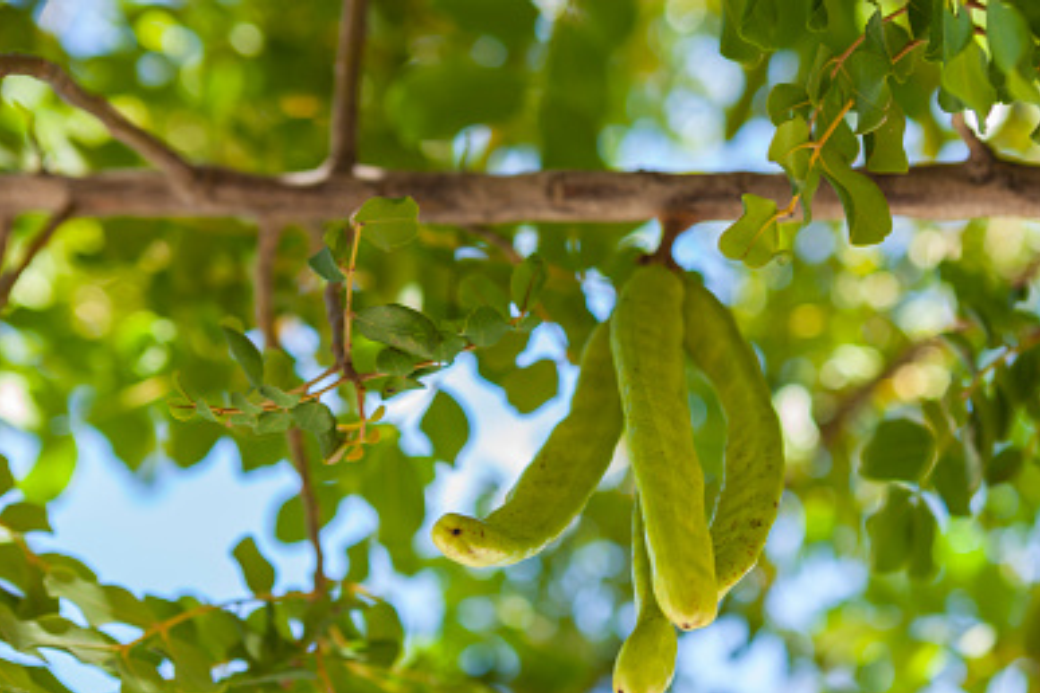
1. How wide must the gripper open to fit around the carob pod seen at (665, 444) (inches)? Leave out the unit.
0.8
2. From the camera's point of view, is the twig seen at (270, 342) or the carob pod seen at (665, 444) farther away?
twig
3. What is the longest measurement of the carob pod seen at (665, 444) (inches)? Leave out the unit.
4.6
